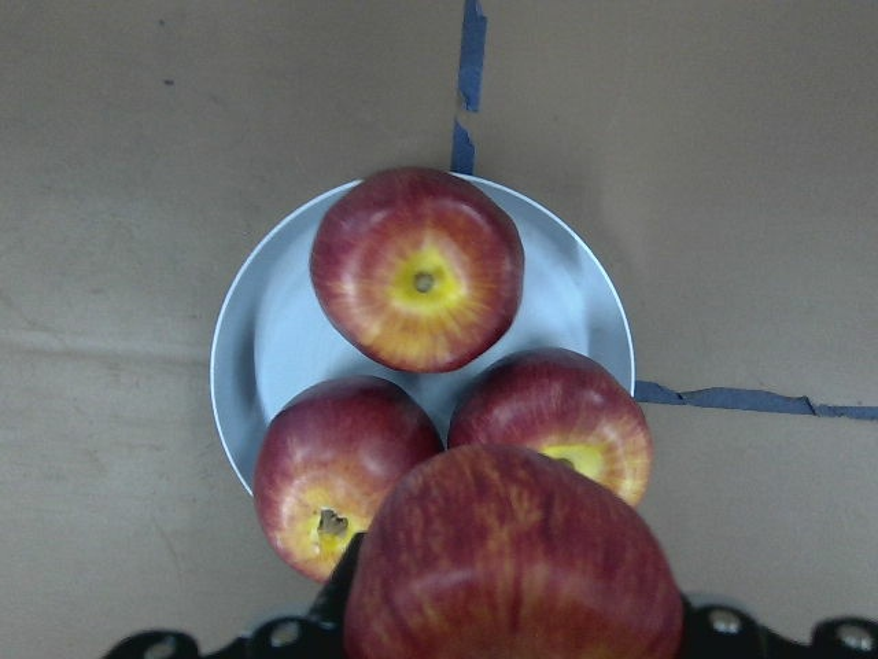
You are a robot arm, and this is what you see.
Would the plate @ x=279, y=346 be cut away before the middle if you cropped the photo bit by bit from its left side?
yes
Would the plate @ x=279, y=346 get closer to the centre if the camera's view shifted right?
no
